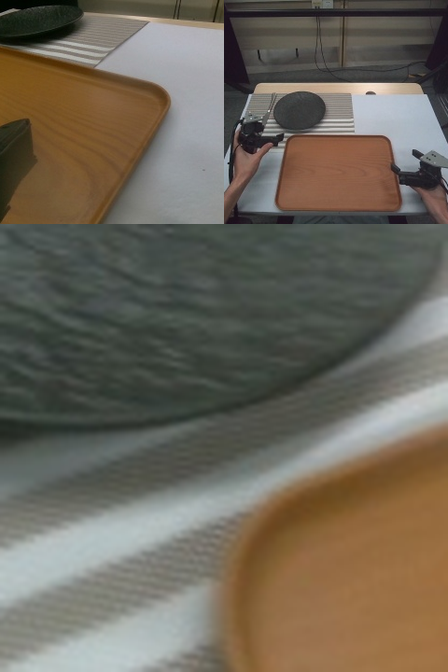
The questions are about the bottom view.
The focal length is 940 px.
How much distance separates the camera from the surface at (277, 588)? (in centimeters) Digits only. 18.7
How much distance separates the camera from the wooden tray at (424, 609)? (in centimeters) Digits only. 19.3
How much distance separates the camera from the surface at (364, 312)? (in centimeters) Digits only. 21.3
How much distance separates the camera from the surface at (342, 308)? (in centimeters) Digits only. 21.4
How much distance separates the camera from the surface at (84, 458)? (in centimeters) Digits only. 19.7
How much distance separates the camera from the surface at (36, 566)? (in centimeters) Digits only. 18.0
